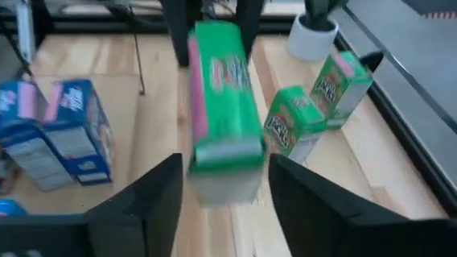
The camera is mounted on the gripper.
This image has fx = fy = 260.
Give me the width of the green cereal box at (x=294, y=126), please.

Best guess: 8.3 centimeters.

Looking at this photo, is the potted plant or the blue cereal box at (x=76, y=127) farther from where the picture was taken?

The potted plant is further away.

